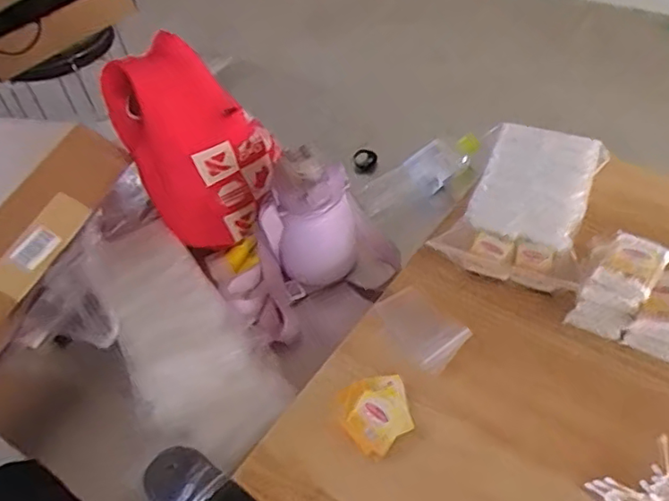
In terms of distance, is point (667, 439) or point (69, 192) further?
point (69, 192)

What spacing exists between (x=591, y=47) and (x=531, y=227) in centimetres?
171.7

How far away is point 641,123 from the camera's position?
206.4 centimetres

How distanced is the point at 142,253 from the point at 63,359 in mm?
164

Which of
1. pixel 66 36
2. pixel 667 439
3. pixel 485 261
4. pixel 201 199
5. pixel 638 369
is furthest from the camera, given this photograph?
pixel 66 36

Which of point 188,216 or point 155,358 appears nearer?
point 155,358

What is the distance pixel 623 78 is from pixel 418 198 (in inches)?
63.06

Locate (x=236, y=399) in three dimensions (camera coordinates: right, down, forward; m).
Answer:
(-0.107, 0.163, 0.646)

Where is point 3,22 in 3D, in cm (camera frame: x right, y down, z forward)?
(-64.4, -44.2, 114.7)

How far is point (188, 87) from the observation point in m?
0.703

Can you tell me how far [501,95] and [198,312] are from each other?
182.0cm

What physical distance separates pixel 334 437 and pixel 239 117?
0.400 m

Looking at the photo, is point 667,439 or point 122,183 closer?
point 667,439

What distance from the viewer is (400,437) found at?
58.7 cm

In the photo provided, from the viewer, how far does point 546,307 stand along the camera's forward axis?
2.202 ft

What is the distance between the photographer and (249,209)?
2.633 ft

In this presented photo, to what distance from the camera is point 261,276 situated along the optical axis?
2.551ft

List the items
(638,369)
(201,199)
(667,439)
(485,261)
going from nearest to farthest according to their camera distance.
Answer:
(667,439) → (638,369) → (485,261) → (201,199)

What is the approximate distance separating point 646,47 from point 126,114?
77.07 inches

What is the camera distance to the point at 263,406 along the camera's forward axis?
0.638m

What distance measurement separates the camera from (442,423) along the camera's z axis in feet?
1.957

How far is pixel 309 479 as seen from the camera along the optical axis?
56.2 cm

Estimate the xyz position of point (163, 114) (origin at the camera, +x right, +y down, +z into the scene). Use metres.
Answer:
(-0.201, -0.160, 0.691)
